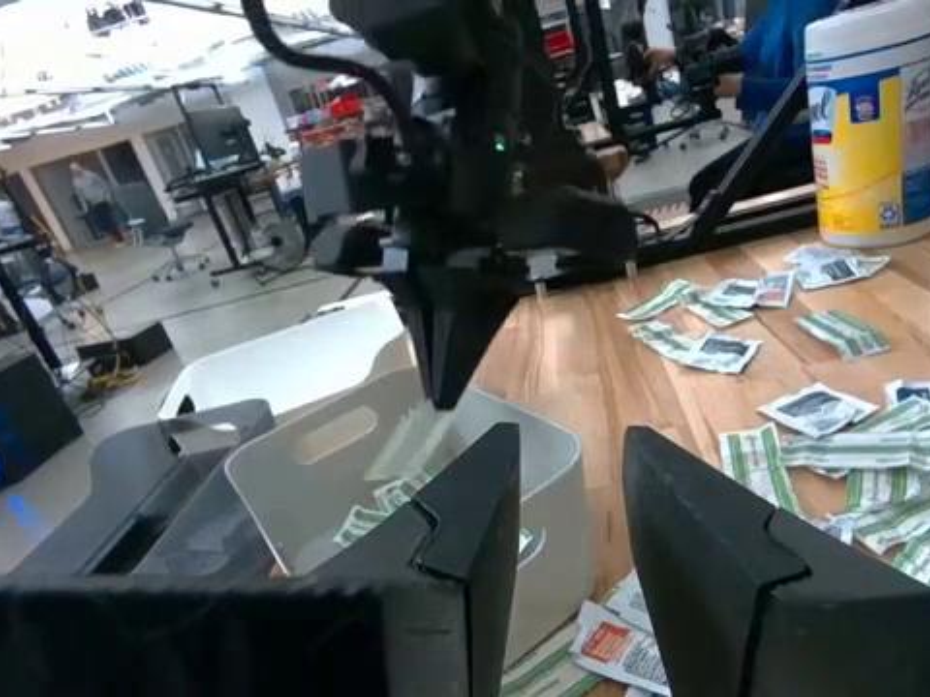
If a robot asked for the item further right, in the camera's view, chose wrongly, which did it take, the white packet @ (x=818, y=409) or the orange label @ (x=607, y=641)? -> The orange label.
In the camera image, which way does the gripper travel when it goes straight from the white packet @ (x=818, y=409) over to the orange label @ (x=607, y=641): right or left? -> Left.
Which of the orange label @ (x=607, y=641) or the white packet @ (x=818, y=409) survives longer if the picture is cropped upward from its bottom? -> The white packet.
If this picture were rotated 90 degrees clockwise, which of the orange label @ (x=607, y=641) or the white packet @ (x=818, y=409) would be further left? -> The orange label.
